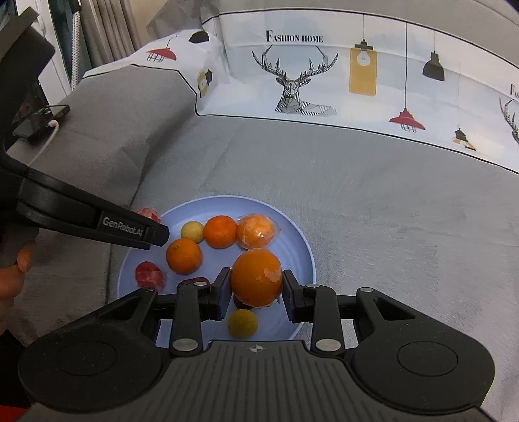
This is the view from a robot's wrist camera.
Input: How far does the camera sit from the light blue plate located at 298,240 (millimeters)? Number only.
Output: 239
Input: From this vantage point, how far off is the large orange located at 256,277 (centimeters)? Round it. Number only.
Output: 13
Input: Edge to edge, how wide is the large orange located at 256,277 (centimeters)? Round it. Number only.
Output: 3
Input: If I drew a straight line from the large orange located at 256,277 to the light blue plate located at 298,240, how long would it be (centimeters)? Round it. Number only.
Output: 12
